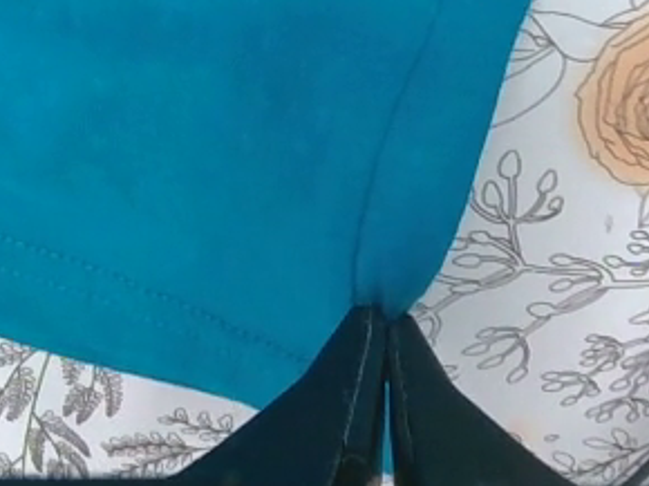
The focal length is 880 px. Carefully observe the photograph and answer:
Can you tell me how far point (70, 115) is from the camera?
6.28 inches

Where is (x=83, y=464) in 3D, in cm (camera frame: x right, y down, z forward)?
(-5.8, 5.4, 22.0)

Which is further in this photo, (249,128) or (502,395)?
(502,395)

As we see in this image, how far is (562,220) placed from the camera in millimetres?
171

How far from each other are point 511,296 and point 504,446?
0.327 ft

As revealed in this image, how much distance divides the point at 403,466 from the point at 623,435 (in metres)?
0.146

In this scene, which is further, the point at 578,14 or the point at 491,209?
the point at 491,209

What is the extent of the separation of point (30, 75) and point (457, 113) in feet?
0.245

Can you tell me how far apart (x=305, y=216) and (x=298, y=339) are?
0.105ft

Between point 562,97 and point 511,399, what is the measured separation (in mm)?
79

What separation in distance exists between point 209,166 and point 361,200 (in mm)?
29

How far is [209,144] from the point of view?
16.2 cm

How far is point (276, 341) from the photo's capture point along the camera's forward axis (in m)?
0.189

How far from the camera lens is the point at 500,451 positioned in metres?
0.085

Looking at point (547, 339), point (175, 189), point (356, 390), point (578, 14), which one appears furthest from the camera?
point (547, 339)

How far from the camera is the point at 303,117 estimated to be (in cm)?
15.7

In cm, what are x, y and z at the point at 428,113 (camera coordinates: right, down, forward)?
(1.9, -2.3, 15.3)

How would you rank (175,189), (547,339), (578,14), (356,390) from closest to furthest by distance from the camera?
(356,390), (578,14), (175,189), (547,339)

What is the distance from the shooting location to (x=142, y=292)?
0.606 ft

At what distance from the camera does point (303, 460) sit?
0.273 feet

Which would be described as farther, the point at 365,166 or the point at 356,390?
the point at 365,166

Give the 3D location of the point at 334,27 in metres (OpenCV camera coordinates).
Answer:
(0.002, -0.036, 0.147)

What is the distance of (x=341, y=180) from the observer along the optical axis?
164mm
